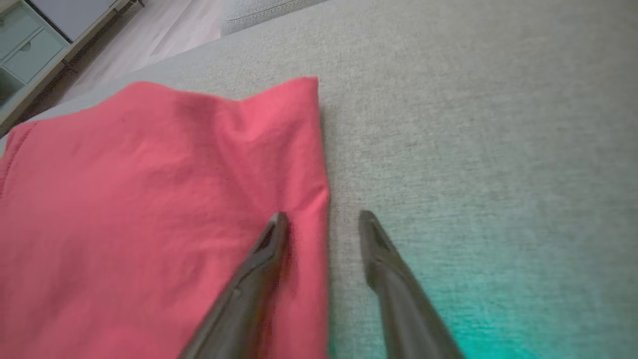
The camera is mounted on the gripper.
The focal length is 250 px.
Is the point at (188,20) nearer the camera than the point at (370,42) is? Write 1 for yes and 0 for no.
0
Find the depth of the point at (397,41). No need to be exact.
roughly 16cm
In this picture, how far from the camera is the point at (454,20)? No need to be exact.
roughly 15cm
